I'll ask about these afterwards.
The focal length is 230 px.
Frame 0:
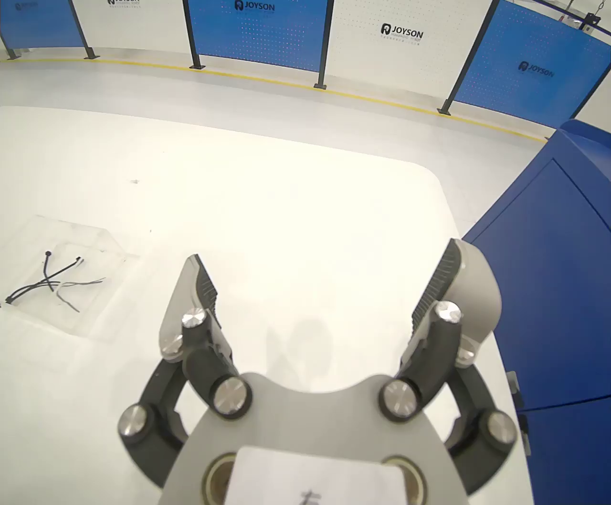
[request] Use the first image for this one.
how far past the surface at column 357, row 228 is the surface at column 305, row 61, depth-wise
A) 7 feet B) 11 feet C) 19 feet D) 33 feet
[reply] A
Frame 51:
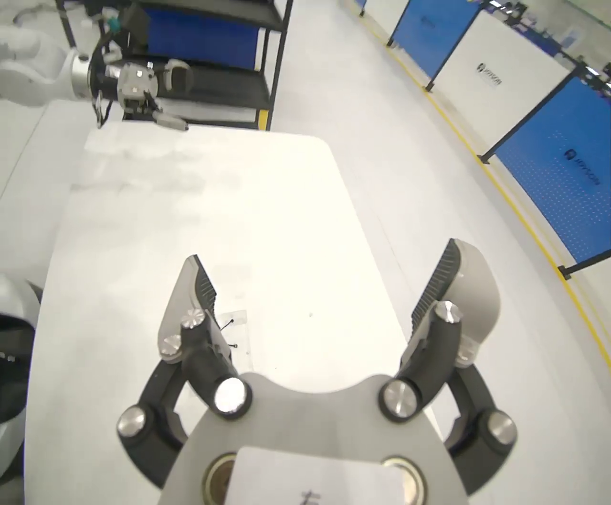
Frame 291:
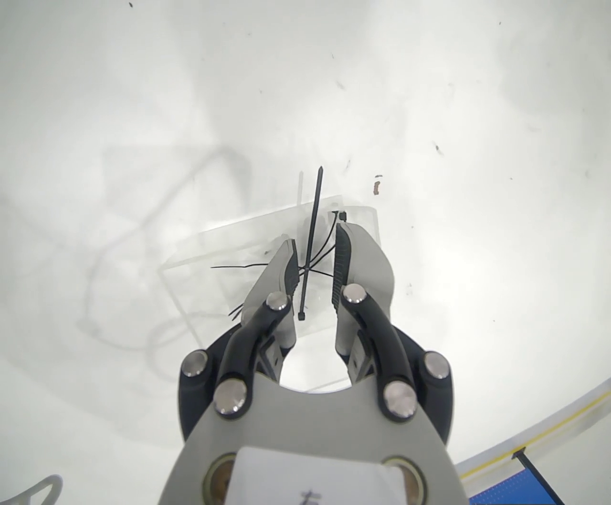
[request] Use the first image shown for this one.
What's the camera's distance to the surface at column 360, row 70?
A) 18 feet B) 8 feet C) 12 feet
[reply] B
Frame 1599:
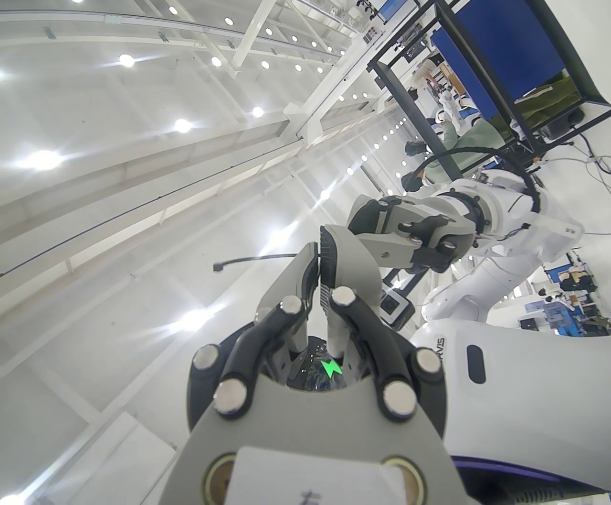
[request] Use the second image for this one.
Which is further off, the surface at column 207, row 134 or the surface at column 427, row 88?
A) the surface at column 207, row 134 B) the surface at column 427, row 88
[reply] B
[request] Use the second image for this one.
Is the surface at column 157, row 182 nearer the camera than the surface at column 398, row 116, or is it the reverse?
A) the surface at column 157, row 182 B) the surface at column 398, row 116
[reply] A
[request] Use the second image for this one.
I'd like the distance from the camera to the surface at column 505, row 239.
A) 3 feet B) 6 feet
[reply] B
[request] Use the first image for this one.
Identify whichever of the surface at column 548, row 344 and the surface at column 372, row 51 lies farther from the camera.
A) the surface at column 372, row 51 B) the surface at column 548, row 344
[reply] A
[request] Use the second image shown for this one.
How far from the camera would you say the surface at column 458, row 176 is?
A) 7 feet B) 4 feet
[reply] A
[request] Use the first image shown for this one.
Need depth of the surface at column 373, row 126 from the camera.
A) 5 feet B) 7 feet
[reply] B
